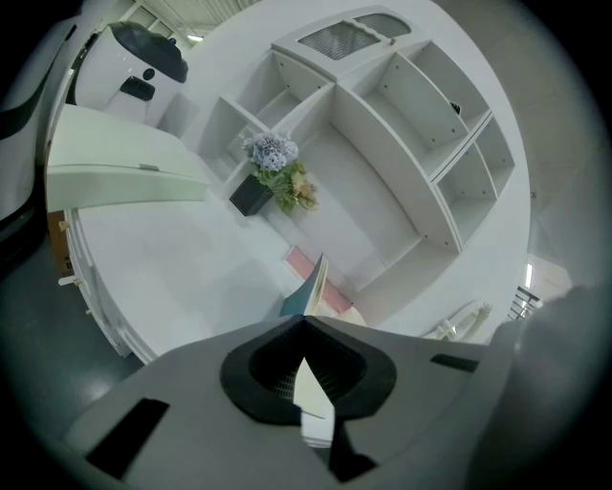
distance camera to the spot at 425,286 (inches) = 16
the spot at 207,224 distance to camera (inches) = 12
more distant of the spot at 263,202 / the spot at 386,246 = spot at 386,246
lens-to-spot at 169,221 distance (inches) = 8
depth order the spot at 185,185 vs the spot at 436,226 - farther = spot at 436,226
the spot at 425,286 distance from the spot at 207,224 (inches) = 27
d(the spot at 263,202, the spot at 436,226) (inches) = 26
